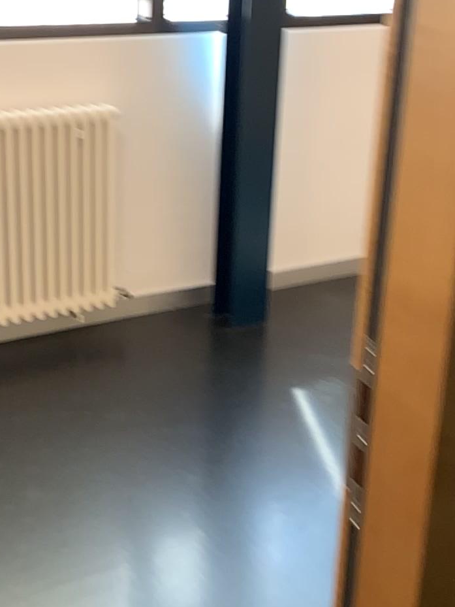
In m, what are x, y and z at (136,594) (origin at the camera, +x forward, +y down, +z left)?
(2.45, 0.67, 0.21)

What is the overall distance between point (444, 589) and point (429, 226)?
1.26 ft

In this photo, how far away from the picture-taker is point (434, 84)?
89 cm

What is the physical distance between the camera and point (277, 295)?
4.35 meters

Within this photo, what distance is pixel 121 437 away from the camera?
3.12 m

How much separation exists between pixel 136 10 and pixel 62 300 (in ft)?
3.47

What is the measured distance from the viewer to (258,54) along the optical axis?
11.7 feet

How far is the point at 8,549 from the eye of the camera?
8.47ft

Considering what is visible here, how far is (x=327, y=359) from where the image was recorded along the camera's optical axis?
3.73 metres

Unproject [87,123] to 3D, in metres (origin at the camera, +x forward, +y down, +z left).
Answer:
(3.57, -0.62, 0.48)

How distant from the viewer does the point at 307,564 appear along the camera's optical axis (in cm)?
260

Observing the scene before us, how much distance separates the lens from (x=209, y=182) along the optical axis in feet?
12.9

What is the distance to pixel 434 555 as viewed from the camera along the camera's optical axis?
1042 mm

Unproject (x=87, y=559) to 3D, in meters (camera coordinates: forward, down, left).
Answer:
(2.56, 0.62, 0.34)
